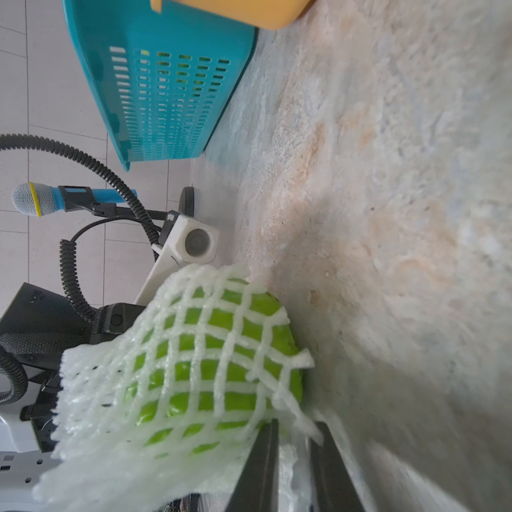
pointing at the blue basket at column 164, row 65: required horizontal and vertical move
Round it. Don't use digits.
Nine centimetres left, then twelve centimetres up.
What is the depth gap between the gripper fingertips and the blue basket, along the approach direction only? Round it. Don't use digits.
Seventeen centimetres.
